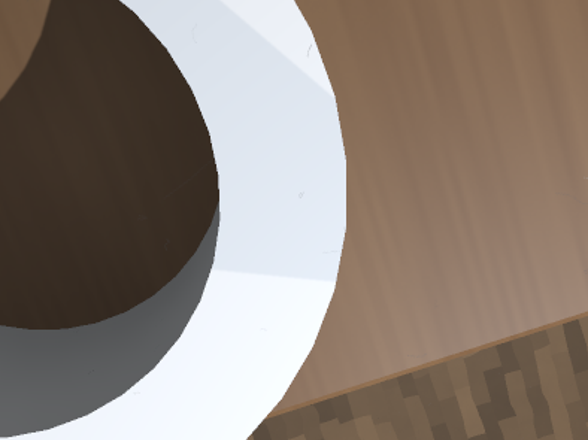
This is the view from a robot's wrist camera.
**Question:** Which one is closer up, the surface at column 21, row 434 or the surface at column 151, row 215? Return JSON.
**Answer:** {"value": "surface at column 21, row 434"}

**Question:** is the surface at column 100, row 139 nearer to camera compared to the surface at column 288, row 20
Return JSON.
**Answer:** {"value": false}

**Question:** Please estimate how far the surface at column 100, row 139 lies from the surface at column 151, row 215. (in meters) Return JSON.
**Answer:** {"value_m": 0.018}

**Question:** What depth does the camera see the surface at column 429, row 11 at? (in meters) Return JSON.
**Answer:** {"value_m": 0.175}

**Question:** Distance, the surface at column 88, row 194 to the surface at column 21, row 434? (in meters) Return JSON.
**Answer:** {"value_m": 0.056}

